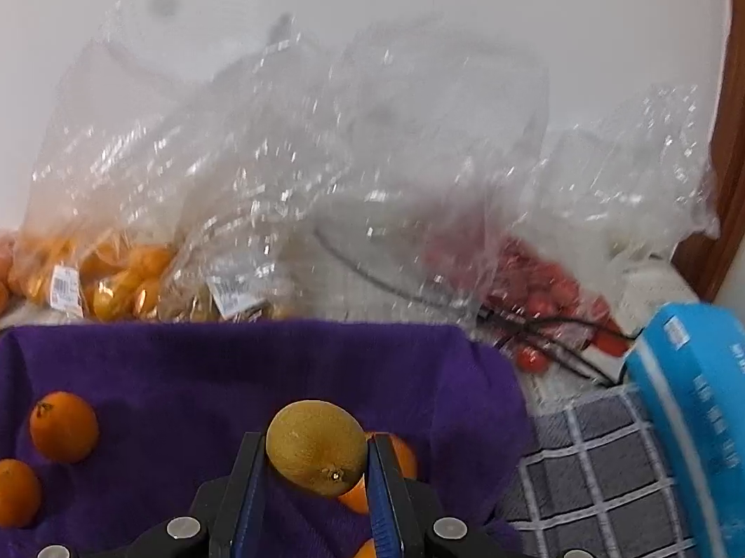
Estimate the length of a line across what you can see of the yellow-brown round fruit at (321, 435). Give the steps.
Physical span ~ 2.3 cm
Edges: (300, 486), (335, 404)
Span in pixels = sqrt((335 - 300)**2 + (486 - 404)**2) = 89 px
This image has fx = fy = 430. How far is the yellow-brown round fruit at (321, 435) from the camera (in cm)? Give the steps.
Depth = focal length * physical span / span in pixels = 430 * 2.3 / 89 = 11.1 cm
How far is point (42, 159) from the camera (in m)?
0.269
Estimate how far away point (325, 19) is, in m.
0.264
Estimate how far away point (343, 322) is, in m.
0.250
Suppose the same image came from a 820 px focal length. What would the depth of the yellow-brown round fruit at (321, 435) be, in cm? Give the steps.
Depth = focal length * physical span / span in pixels = 820 * 2.3 / 89 = 21.2 cm
